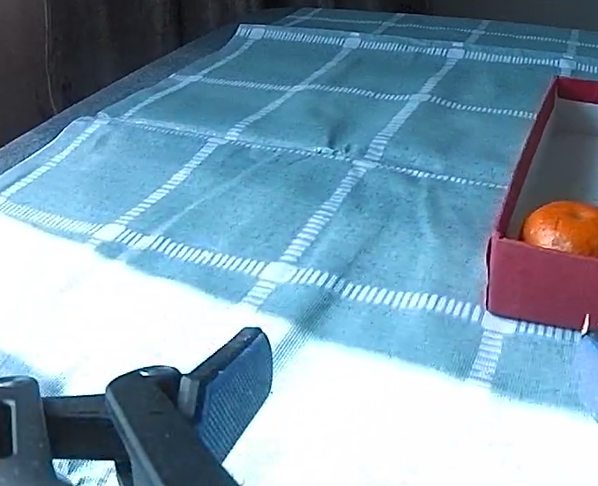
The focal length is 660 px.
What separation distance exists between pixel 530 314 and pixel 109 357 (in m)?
0.151

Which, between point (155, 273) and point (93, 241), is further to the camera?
point (93, 241)

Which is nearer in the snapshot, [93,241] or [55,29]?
[93,241]

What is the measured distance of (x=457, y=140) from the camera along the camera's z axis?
0.362 meters

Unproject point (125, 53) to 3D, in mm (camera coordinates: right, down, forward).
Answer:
(-246, -253, 864)

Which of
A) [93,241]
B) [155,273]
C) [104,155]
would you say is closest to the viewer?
[155,273]

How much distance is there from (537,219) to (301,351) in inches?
3.83

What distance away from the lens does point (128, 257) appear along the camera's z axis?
11.10 inches

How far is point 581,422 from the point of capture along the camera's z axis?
0.186m

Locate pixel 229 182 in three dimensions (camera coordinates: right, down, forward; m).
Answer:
(-0.036, -0.030, 0.335)

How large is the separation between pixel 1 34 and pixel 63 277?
559 mm

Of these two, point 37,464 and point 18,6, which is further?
point 18,6

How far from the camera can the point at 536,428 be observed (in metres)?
0.186

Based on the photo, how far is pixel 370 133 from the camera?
0.377 m

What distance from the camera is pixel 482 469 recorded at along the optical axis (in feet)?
0.574

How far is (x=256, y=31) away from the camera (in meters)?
0.568

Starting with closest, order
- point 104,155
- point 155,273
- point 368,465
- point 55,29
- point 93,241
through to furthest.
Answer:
point 368,465, point 155,273, point 93,241, point 104,155, point 55,29

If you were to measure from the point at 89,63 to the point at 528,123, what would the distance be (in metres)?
0.630

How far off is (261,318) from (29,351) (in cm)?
8.9

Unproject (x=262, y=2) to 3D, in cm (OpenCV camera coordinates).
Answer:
(-6.3, -35.5, 93.8)

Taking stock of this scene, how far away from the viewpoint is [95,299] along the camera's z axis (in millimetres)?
258

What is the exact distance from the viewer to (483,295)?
0.245 metres

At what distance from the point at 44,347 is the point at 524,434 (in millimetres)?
169
